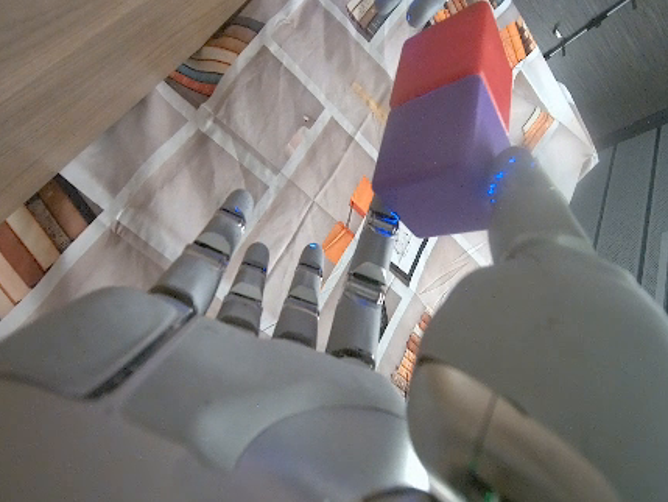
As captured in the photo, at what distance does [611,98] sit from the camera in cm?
173.0

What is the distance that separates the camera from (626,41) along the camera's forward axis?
1.528 metres

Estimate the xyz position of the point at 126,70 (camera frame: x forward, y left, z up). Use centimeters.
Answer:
(41.9, 24.4, 19.6)

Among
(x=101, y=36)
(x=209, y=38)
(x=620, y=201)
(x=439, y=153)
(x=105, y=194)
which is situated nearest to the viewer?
(x=439, y=153)

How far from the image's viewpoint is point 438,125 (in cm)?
12.6

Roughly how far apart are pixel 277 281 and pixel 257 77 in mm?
303

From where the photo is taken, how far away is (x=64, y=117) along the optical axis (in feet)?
1.234

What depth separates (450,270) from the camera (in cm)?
69.0

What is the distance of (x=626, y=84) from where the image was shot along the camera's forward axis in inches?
65.10

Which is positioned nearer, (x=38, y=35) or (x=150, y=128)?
(x=38, y=35)

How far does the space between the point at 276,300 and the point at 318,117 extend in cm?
29.3

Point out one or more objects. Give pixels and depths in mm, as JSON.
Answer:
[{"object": "purple cube", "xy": [444, 161], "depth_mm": 117}, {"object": "red cube", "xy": [453, 56], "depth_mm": 137}]

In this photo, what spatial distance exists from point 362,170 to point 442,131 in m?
0.512

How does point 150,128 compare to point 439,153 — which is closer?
point 439,153

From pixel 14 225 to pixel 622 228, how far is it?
1959mm

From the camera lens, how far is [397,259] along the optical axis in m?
0.635

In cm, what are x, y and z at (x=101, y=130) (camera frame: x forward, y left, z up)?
(45.8, 29.9, 14.4)

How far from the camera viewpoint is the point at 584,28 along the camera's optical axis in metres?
1.538
